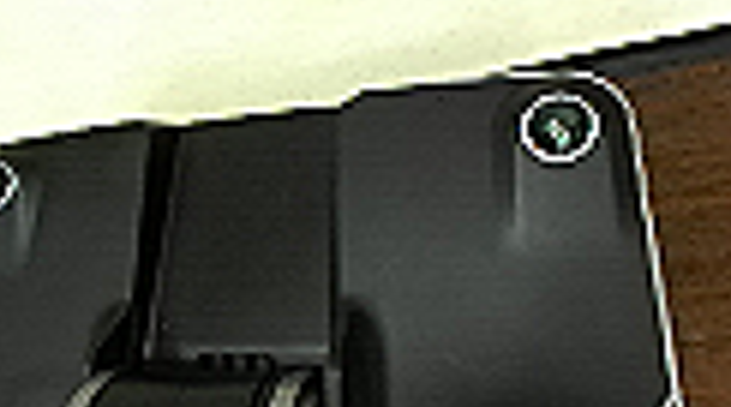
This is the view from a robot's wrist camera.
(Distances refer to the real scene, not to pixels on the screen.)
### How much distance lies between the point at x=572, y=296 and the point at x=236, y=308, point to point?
Approximately 274 millimeters.

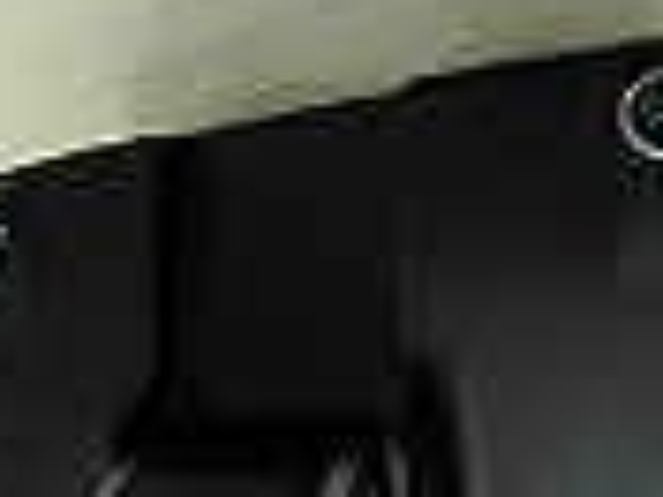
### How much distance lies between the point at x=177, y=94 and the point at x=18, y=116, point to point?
Approximately 256 millimeters.

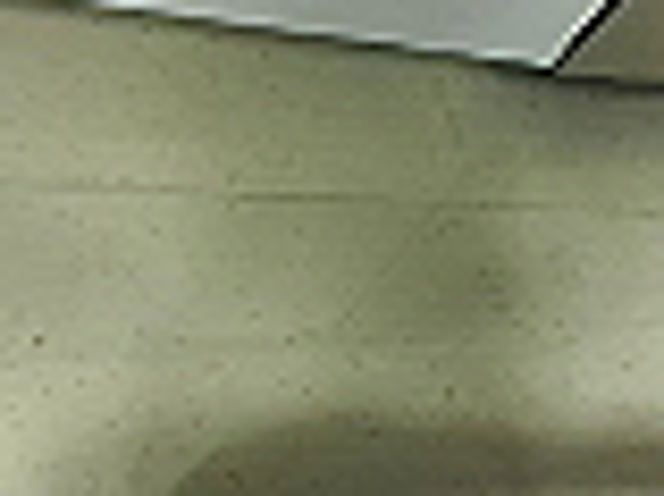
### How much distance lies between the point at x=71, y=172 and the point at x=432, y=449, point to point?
Approximately 368 millimeters.

